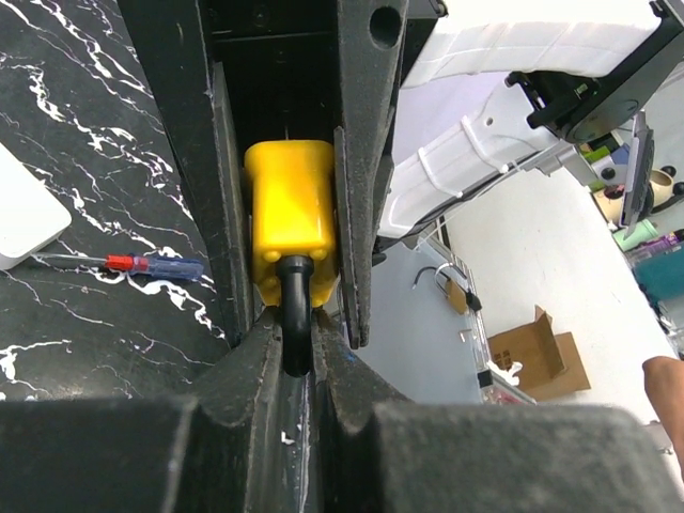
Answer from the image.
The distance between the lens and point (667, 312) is 238.8 cm.
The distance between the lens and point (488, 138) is 44.3 cm.
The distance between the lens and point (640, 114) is 74.1 cm.
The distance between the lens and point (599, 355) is 229.4 cm.
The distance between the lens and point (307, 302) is 12.3 cm.
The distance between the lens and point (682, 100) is 291.6 cm.
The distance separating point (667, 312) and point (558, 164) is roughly 202.9 cm.
